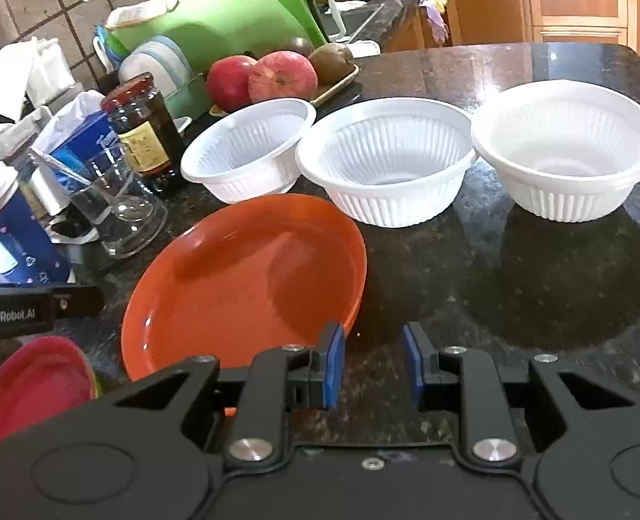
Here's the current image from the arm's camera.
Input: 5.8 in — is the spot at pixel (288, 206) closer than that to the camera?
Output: No
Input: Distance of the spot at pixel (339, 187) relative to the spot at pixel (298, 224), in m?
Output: ~0.09 m
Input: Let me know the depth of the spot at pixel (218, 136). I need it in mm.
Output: ~402 mm
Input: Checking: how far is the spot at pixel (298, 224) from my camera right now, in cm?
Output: ~33 cm
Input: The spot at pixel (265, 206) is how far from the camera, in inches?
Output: ~14 in
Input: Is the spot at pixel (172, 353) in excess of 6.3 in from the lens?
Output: Yes
